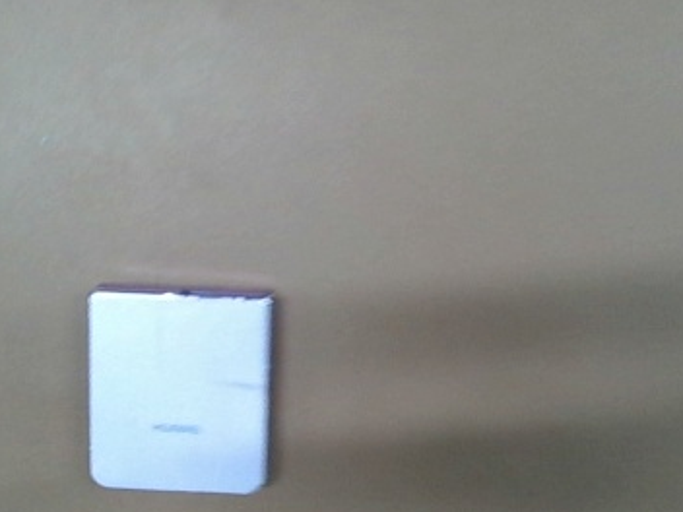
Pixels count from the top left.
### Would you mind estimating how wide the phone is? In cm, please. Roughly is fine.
8cm.

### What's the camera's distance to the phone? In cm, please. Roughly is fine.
32cm.

